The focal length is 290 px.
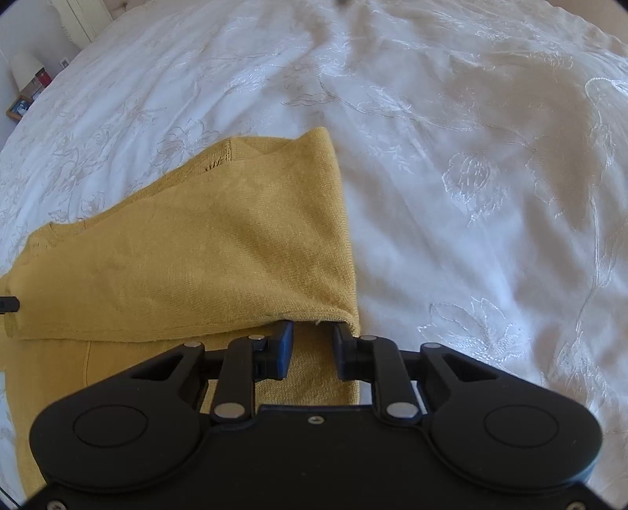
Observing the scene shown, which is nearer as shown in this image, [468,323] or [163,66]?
[468,323]

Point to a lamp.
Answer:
(23, 70)

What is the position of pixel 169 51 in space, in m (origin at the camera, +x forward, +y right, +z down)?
(0.411, -0.294, -0.410)

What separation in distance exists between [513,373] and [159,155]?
34.8cm

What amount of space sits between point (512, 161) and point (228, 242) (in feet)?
0.709

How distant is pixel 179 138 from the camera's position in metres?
0.257

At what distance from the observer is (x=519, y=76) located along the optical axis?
18.7 centimetres

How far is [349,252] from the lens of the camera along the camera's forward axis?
0.172m

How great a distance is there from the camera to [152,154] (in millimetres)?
256

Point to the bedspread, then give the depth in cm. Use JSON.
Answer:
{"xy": [471, 196], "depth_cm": 18.0}

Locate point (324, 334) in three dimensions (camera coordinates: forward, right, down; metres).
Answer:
(0.159, 0.003, 0.042)

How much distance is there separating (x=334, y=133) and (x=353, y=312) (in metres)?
0.144

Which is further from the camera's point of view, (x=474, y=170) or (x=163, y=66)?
(x=163, y=66)

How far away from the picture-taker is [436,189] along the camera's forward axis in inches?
7.39

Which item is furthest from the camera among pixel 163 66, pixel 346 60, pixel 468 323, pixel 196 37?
pixel 196 37

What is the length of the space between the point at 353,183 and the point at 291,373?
0.132 m

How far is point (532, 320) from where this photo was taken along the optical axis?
14.7 centimetres

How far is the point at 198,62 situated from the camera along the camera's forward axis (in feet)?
1.060

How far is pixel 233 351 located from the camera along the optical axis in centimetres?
8.7
